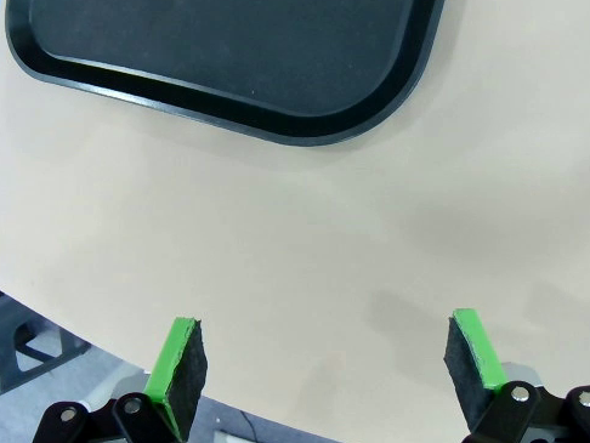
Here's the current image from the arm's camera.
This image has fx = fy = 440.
* **farther target (the spot at (460, 179), the spot at (21, 159)):** the spot at (21, 159)
* **the spot at (259, 304) depth:** 0.24 metres
* **sensor-to-spot at (295, 378) distance:** 0.24 metres
* **Euclidean distance the spot at (333, 163) to the spot at (295, 378):** 0.12 metres
* **camera depth of the spot at (43, 6):** 0.23 metres
* **the spot at (259, 304) ↔ the spot at (43, 6) distance:** 0.23 metres
* **estimated depth of the spot at (528, 39):** 0.18 metres
* **depth of the spot at (333, 163):** 0.22 metres
